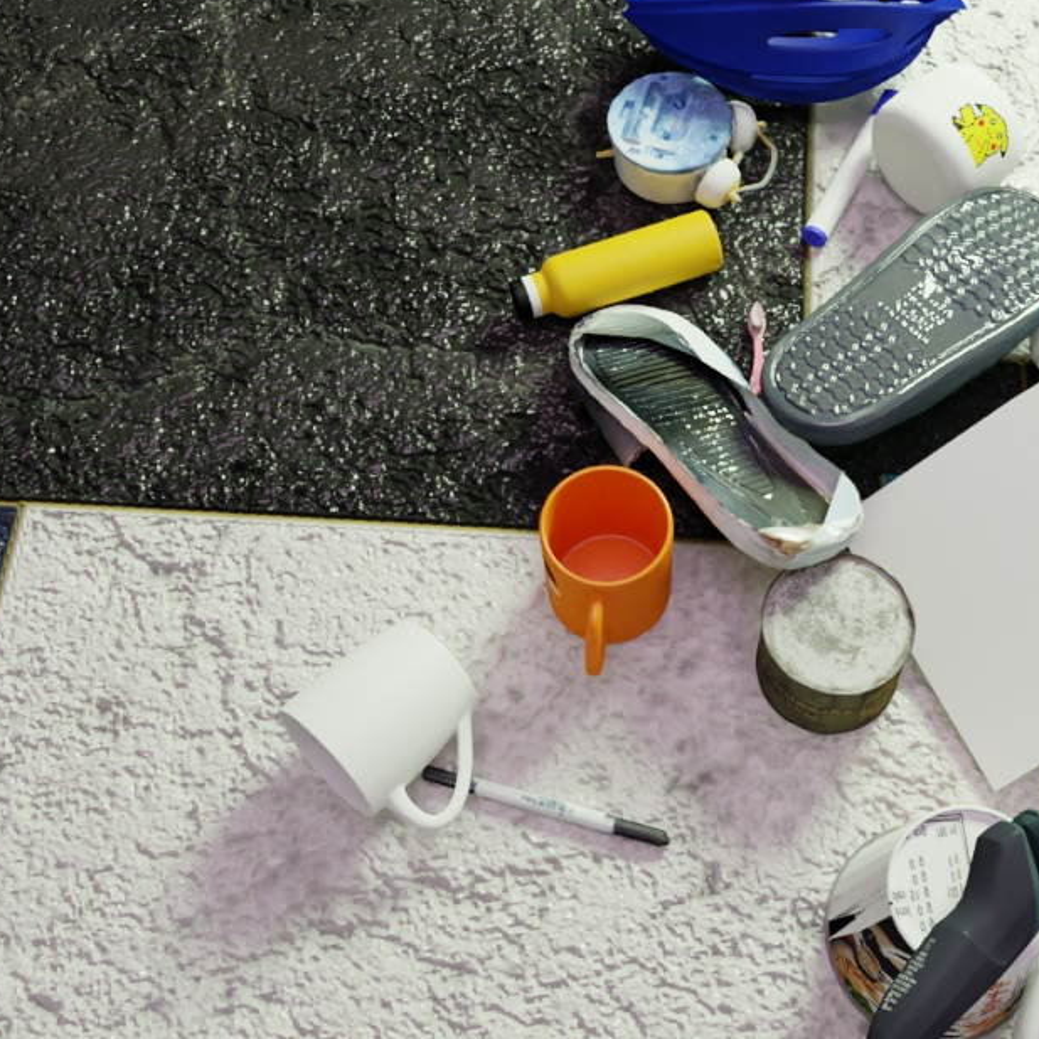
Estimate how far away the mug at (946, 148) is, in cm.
108.7
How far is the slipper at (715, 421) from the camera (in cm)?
97.8
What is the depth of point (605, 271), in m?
1.036
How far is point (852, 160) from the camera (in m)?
1.109
